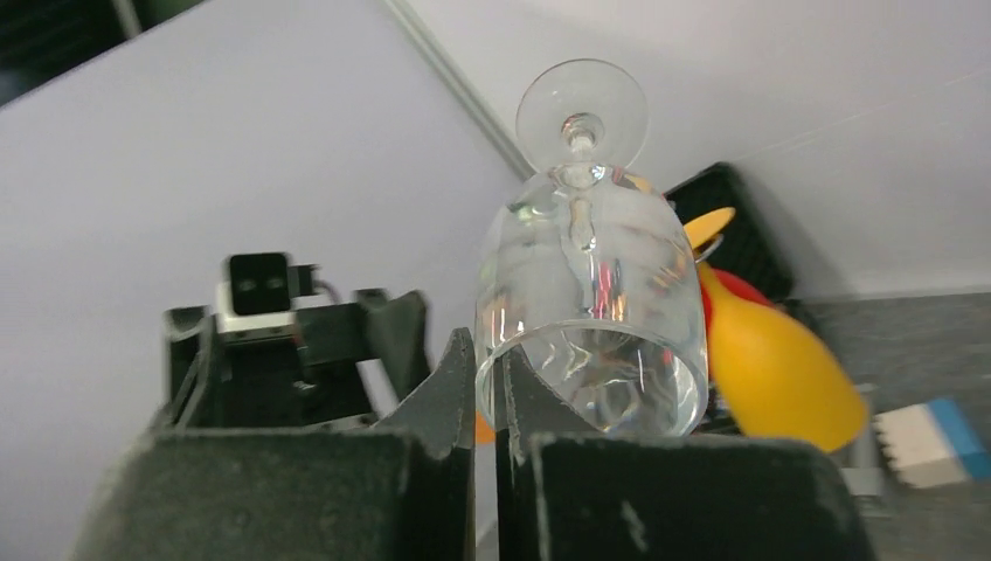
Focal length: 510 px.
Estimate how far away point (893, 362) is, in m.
0.565
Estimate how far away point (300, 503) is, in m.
0.032
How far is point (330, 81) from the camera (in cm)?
86.6
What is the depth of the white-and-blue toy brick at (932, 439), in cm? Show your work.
Actual span ≈ 6.9 cm
Edge pixels: (923, 405), (944, 484)
Span in pixels = √((944 − 923)² + (484 − 405)²) = 82 px
Depth = focal length × actual span / span in pixels = 510 × 6.9 / 82 = 42.9 cm
